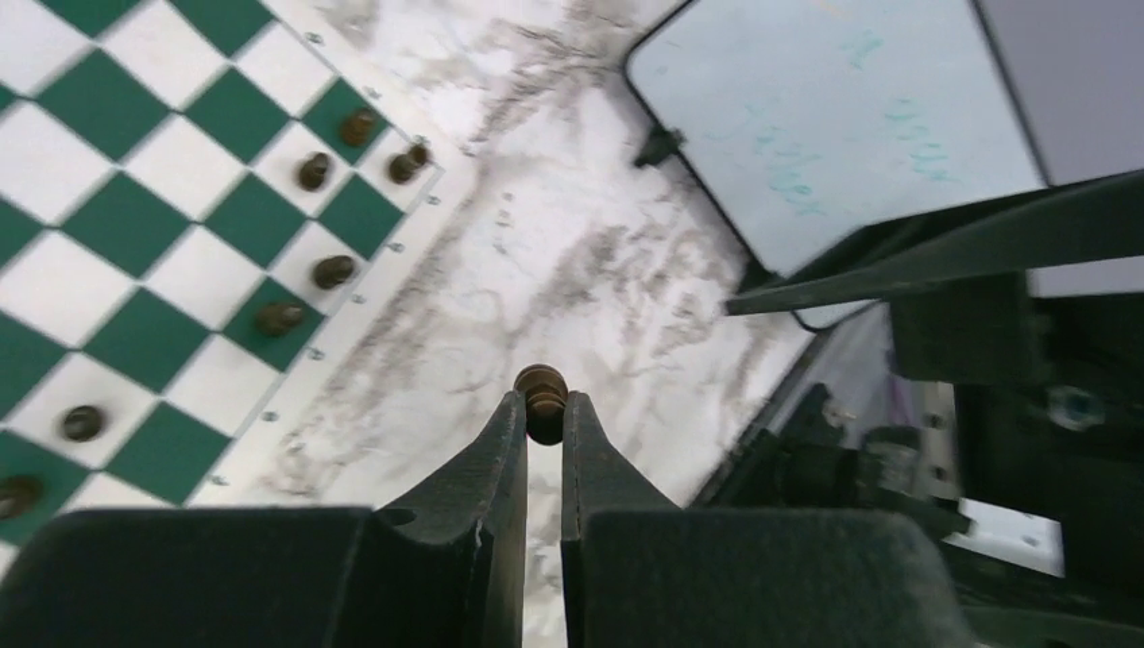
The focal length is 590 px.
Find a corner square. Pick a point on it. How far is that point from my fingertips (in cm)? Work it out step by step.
Where the fingertips would meet: pixel (548, 405), depth ≈ 14.9 cm
Corner square: pixel (173, 451), depth ≈ 26.6 cm
Forward = object depth - fingertip depth = 26.6 - 14.9 = 11.7 cm
Right of the fingertips ≈ -17.8 cm
Down from the fingertips ≈ 3.6 cm
Total distance = √(forward² + right² + down²) = √(11.7² + (-17.8)² + 3.6²) = 21.6 cm
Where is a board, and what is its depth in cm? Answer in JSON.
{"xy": [835, 101], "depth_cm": 41.7}
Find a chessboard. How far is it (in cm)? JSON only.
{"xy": [236, 185], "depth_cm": 28.6}
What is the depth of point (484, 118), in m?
0.373
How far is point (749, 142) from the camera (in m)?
0.438
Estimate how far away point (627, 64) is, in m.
0.414
